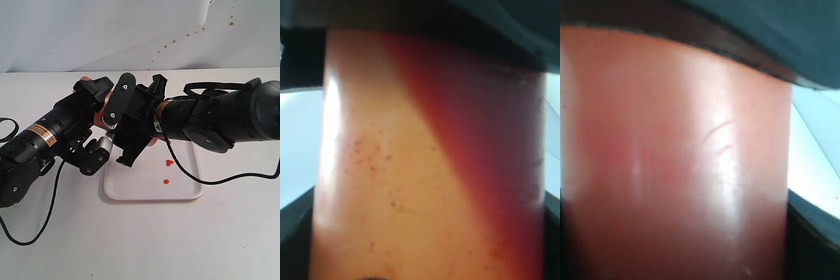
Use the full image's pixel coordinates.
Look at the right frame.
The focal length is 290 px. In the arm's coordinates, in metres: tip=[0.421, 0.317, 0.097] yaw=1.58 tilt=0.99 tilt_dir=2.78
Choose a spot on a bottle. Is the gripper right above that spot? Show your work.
Bottle: pixel (675, 163)
Going straight down, the gripper lands at: (672, 208)
Error right in the picture ≈ -0.030 m
Error up in the picture ≈ -0.007 m, ignoring height (the point only appears above the landing spot because of the viewpoint)
Picture right, in the arm's axes = (cos(yaw), sin(yaw)) = (cos(1.58), sin(1.58)) = (-0.009, 1.000)
Picture up, in the arm's axes = (-sin(yaw), cos(yaw)) = (-1.000, -0.009)
Move = error right × picture right + error up × picture up = -0.030 × (-0.009, 1.000) + (-0.007) × (-1.000, -0.009) = (0.007, -0.030) m
Target = tip + move = (0.421, 0.317) + (0.007, -0.030) = (0.428, 0.287) m
Length of the move = √(0.007² + (-0.030)²) = 0.031 m
Lined up (within 0.02 m)? 0.031 ≥ 0.02, so no
